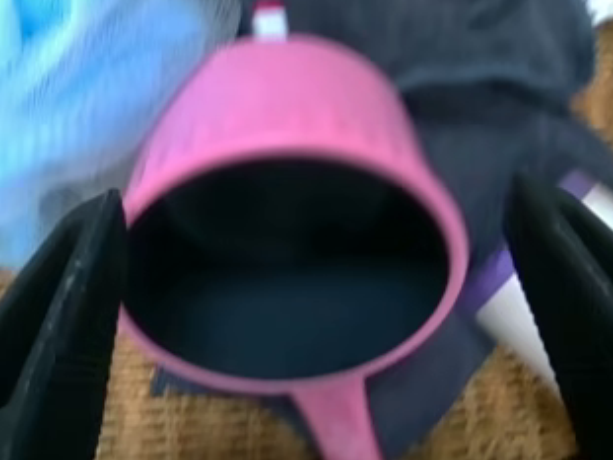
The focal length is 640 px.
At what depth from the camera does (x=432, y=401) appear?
0.770ft

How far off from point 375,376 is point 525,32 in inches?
5.33

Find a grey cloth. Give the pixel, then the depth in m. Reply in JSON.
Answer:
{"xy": [493, 40], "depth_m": 0.229}

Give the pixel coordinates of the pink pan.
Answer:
(296, 275)

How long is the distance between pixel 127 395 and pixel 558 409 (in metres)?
0.175

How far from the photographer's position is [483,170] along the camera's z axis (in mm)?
233

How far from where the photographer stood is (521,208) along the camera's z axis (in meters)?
0.111

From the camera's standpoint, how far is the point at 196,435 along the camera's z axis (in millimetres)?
225

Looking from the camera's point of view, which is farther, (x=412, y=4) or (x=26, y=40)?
(x=412, y=4)

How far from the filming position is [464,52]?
20.7cm

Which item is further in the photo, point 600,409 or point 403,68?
point 403,68

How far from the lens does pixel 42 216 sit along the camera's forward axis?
0.542 ft

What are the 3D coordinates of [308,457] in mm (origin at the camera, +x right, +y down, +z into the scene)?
(0, 84, 237)

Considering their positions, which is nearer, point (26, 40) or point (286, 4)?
point (26, 40)

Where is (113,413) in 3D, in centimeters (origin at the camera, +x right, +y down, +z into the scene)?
(-6.7, 6.4, 21.7)

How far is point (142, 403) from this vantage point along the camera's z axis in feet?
0.721

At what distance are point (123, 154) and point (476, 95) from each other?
0.425ft

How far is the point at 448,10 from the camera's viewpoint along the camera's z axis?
0.234m

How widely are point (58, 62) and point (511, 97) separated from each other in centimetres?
16.3
